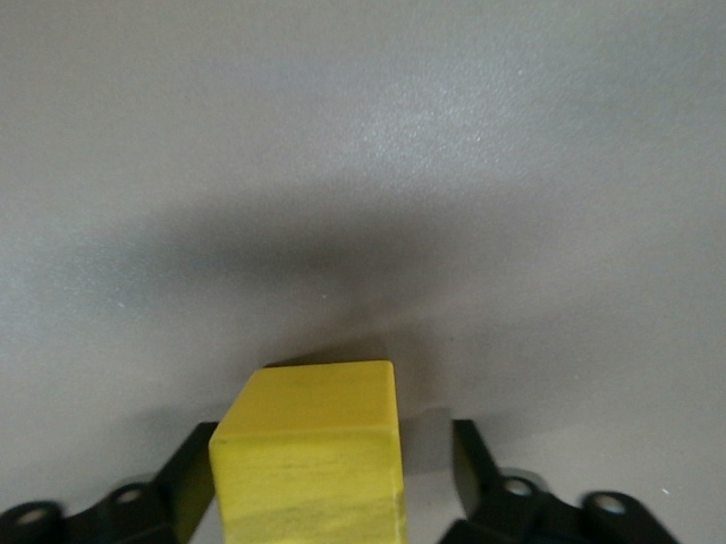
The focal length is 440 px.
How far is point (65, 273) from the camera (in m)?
0.155
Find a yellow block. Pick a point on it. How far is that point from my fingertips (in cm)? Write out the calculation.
Where the fingertips would meet: pixel (337, 433), depth: about 16.4 cm
Yellow block: pixel (306, 447), depth: about 11.5 cm
Forward = object depth - fingertip depth = 11.5 - 16.4 = -4.9 cm
Right of the fingertips: about -0.5 cm
Down from the fingertips: about -1.4 cm
Straight-line distance = sqrt(forward^2 + right^2 + down^2) = sqrt((-4.9)^2 + (-0.5)^2 + (-1.4)^2) = 5.1 cm
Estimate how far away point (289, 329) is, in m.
0.158
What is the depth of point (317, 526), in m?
0.119
